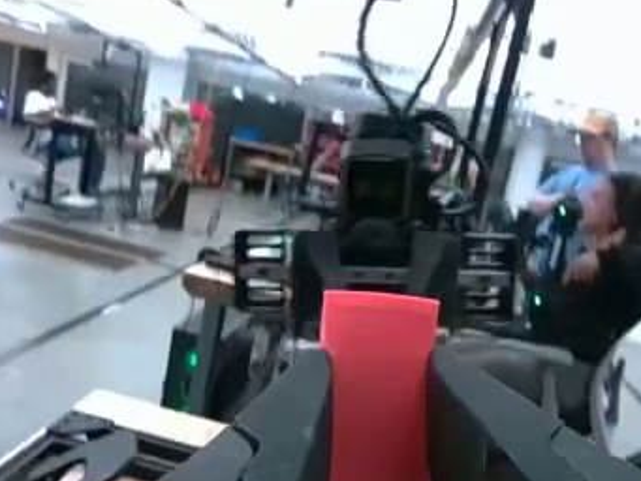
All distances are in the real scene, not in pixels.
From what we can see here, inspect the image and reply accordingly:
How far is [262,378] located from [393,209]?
2.380 m

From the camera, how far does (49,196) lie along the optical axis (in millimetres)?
5779

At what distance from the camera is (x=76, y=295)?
3990 mm

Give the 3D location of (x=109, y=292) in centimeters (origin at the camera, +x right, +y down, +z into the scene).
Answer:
(-145.4, 36.1, 421.8)

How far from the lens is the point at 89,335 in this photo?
3397 millimetres

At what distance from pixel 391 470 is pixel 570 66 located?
562.6cm

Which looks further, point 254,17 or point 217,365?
point 254,17

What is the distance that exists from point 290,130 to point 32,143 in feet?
7.787

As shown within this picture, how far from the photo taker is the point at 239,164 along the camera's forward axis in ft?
19.002

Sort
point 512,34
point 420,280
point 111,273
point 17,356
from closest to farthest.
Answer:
1. point 420,280
2. point 512,34
3. point 17,356
4. point 111,273

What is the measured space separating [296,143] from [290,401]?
5732mm

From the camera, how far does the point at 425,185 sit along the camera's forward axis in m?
0.387

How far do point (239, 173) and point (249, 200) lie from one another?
0.261 meters

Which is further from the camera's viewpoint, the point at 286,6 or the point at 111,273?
the point at 286,6

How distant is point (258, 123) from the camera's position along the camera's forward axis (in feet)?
18.724

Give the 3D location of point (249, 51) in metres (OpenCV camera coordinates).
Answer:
(-0.624, -1.657, 5.462)

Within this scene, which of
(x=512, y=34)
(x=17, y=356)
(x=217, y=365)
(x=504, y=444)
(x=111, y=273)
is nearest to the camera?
(x=504, y=444)

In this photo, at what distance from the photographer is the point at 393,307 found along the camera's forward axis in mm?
100

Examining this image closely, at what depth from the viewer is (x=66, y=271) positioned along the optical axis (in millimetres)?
4510

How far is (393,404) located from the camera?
97 millimetres

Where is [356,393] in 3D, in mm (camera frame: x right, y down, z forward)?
(6, 25, 97)

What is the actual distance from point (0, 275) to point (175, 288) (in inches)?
46.56

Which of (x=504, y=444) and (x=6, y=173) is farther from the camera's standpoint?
(x=6, y=173)
